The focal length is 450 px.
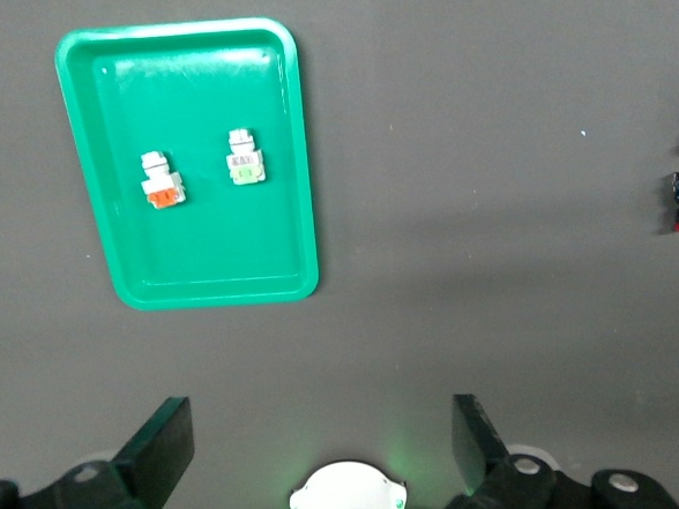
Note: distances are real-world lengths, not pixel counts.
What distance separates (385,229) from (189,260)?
0.850ft

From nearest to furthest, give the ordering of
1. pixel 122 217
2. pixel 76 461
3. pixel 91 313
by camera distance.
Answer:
pixel 122 217, pixel 91 313, pixel 76 461

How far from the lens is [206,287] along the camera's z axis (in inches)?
23.45

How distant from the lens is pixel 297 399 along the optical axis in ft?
2.186

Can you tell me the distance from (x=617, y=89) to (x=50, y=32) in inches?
25.74

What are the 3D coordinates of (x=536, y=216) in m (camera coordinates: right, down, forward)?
(0.253, -0.049, 0.567)

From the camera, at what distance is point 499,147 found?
1.773 ft

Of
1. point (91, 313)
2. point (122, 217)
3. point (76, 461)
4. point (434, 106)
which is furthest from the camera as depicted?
point (76, 461)

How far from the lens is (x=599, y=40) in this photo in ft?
1.638

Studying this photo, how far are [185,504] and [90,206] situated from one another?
506 millimetres

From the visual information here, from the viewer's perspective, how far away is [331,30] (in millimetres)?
502

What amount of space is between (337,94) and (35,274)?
465 millimetres

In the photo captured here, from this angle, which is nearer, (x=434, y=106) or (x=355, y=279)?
(x=434, y=106)

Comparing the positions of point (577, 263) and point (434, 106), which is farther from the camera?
point (577, 263)

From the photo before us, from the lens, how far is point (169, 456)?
13.3 centimetres

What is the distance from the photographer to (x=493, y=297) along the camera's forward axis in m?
0.606

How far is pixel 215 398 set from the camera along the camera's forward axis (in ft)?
2.189

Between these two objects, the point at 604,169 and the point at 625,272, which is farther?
the point at 625,272

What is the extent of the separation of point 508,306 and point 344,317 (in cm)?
22.7

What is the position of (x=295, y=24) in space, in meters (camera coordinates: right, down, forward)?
(-0.050, -0.257, 0.501)

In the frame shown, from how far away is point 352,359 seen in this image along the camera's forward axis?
0.642 m

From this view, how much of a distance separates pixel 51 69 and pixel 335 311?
0.447 m

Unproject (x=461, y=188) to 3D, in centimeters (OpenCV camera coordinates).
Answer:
(15.3, -8.3, 55.8)
